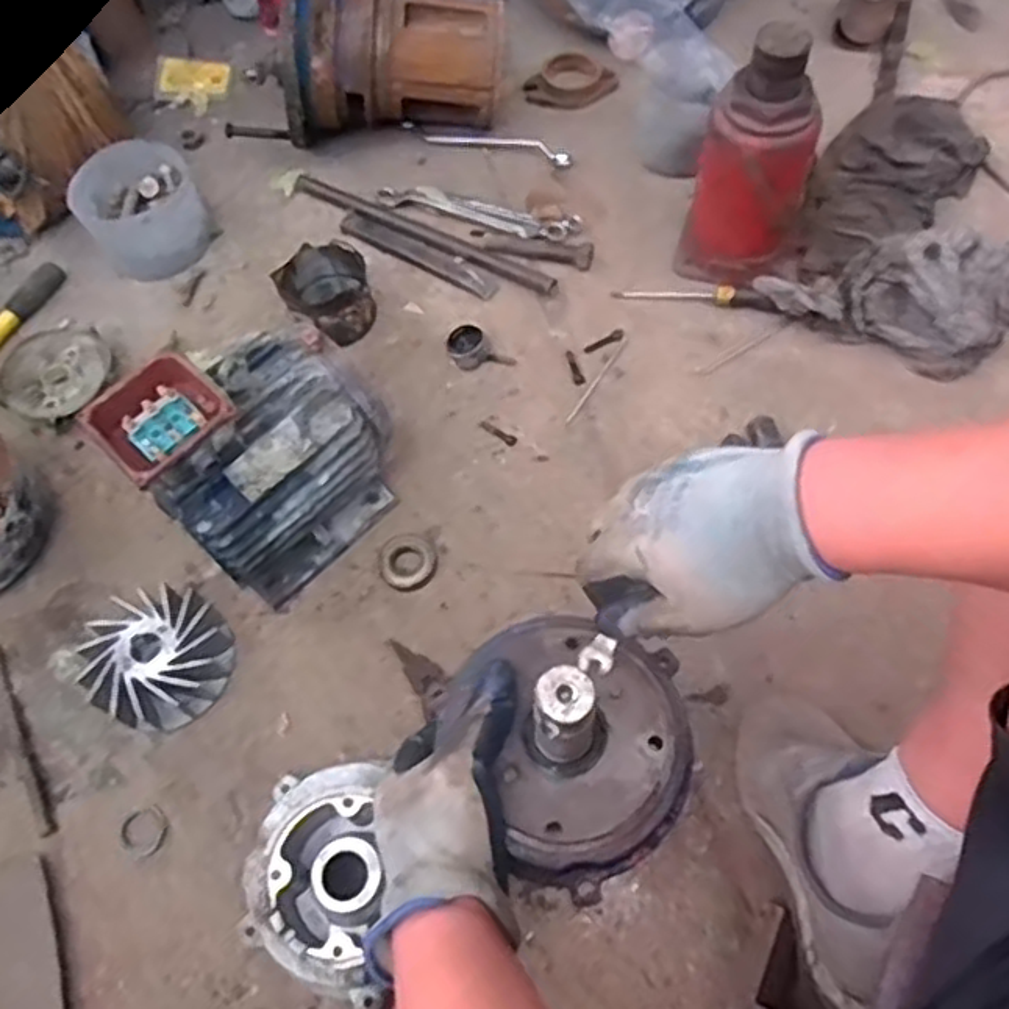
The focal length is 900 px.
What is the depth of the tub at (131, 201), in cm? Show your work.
Edge pixels: (99, 150), (190, 268)
Real size ≈ 18.8 cm
Size in pixels = √((190 - 99)² + (268 - 150)²) = 149 px
Depth = focal length · real size / size in pixels = 900 · 18.8 / 149 = 113.6 cm
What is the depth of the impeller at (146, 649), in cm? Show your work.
Edge pixels: (74, 656), (235, 656)
Real size ≈ 15.7 cm
Size in pixels = 235 - 74 = 161 px
Depth = focal length · real size / size in pixels = 900 · 15.7 / 161 = 87.8 cm
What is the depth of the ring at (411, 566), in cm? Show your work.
Edge pixels: (378, 563), (437, 563)
Real size ≈ 6.1 cm
Size in pixels = 437 - 378 = 59 px
Depth = focal length · real size / size in pixels = 900 · 6.1 / 59 = 93.1 cm
